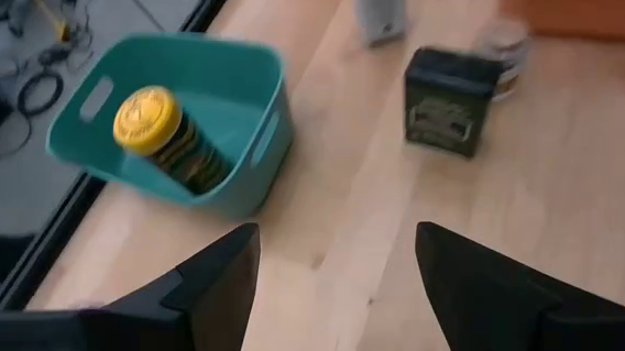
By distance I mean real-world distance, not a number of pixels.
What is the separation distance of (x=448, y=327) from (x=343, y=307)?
0.185 meters

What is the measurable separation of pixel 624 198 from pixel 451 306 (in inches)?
9.73

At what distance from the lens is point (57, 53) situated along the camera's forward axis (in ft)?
6.763

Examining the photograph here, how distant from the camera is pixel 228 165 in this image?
1.067 feet

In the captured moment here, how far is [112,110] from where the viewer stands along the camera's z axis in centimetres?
35.8

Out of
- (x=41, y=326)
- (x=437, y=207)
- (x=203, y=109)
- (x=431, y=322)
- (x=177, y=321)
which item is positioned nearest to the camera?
(x=41, y=326)

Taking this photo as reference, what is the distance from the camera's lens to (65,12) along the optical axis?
2250 mm

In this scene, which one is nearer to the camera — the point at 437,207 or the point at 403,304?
the point at 403,304

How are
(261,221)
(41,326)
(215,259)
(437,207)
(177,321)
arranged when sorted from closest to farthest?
(41,326), (177,321), (215,259), (437,207), (261,221)

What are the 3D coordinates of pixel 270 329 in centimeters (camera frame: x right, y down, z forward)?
(-3.2, 11.7, 26.7)

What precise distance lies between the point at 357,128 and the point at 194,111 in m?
0.179

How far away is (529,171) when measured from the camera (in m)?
0.275

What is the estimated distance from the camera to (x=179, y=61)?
349 mm

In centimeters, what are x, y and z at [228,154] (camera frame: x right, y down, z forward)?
(-8.3, -2.0, 34.7)

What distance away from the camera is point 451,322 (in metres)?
0.086

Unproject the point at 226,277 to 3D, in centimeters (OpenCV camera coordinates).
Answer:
(-1.8, 2.1, 7.3)

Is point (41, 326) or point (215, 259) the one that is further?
point (215, 259)

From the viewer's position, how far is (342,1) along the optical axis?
1.345 ft

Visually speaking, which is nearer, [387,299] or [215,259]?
[215,259]

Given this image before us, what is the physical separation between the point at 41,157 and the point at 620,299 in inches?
84.26

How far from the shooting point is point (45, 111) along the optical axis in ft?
6.089

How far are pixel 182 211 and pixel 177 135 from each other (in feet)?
0.349

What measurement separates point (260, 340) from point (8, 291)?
0.254 meters
